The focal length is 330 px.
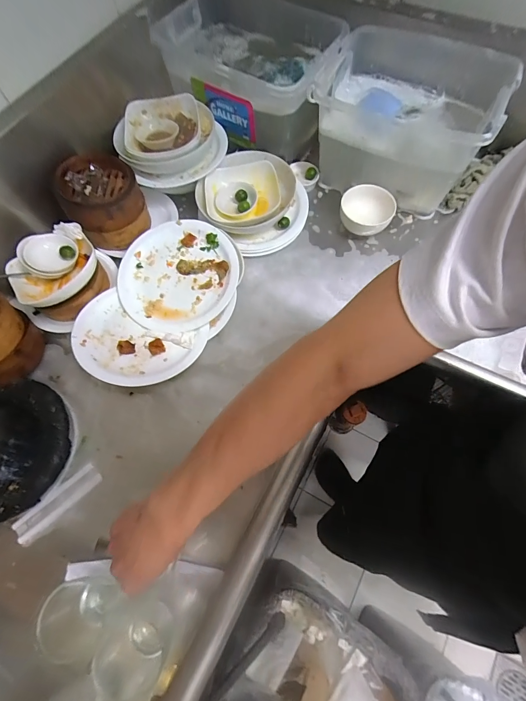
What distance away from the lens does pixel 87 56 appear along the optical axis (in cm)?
66.0

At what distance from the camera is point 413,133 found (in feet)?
2.04

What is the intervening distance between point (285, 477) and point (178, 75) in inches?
32.71

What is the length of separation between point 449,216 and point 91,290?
765mm

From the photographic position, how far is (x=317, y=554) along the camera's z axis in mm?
1193

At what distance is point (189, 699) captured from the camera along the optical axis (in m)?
0.36

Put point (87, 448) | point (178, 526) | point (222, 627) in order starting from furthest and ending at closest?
point (87, 448), point (222, 627), point (178, 526)

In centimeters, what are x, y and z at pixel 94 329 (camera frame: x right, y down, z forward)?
(-30.5, -3.9, 59.1)

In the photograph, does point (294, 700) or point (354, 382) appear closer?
point (354, 382)

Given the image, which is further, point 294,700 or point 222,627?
point 294,700

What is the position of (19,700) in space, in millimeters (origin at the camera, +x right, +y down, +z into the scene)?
(-311, 447, 417)

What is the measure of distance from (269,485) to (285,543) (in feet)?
2.91

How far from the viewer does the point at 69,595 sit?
16.95 inches

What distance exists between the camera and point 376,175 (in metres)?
0.66

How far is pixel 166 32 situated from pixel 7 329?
2.357 feet

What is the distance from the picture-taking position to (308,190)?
0.75m

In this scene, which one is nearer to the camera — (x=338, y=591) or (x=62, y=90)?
(x=62, y=90)

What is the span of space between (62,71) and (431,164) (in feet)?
2.51

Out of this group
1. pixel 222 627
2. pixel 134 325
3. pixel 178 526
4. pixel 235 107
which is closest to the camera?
pixel 178 526

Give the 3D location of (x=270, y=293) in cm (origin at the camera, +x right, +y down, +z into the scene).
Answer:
(1.4, -11.4, 65.8)

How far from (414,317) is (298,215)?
0.54 meters

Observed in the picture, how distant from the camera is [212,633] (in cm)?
40.5

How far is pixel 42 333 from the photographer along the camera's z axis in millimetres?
630
